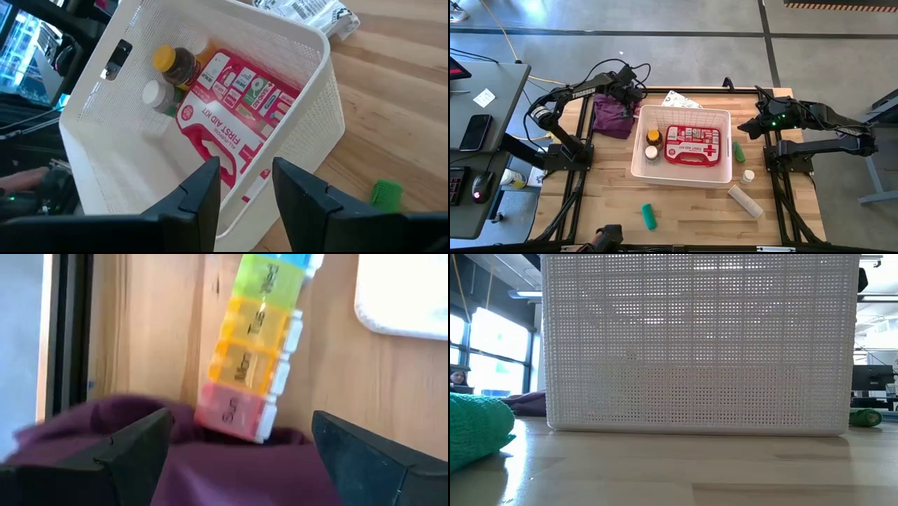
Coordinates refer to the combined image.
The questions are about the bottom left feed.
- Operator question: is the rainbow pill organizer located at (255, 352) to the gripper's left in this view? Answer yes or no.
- No
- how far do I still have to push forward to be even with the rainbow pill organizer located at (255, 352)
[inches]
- Roughly 2.2 in.
